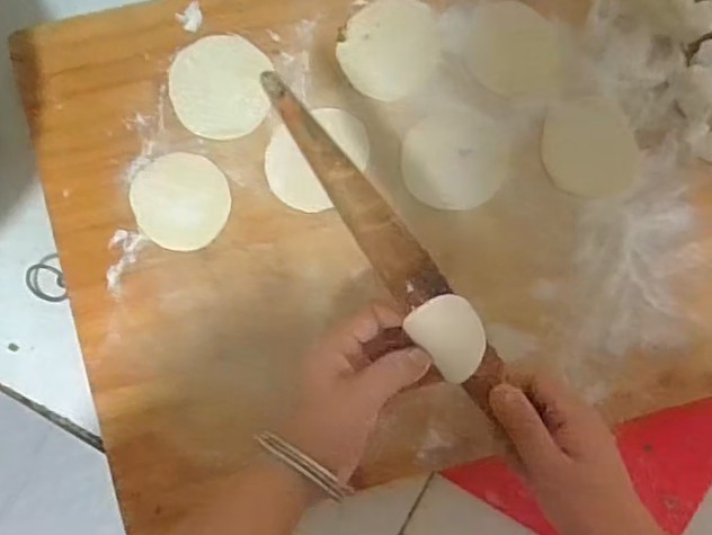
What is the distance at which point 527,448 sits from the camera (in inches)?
14.21

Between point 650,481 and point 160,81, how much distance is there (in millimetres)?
457

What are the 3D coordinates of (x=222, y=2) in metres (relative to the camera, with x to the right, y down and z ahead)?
(-0.094, -0.186, 0.470)

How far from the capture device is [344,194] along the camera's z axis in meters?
0.35

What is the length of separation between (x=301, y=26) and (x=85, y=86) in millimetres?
156

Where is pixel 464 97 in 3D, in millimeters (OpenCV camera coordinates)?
(78, -122, 470)

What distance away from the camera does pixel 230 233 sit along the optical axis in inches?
18.10

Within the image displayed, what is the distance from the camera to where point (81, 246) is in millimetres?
454

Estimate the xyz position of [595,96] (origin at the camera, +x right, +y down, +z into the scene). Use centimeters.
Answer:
(17.5, -12.5, 47.4)

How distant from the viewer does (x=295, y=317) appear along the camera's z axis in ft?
1.50

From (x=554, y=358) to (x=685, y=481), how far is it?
14.1cm

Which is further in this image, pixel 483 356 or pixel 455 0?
pixel 455 0

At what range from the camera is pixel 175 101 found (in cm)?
46.5

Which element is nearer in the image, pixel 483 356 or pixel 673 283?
pixel 483 356

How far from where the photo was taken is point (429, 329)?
0.36 metres

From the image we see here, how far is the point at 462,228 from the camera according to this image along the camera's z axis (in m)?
0.47

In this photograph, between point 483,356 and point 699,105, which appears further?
point 699,105

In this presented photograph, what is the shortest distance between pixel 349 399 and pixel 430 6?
0.29 metres

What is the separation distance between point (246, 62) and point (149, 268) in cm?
15.9

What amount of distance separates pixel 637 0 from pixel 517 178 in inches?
6.07

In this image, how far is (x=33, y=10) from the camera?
1.598 feet
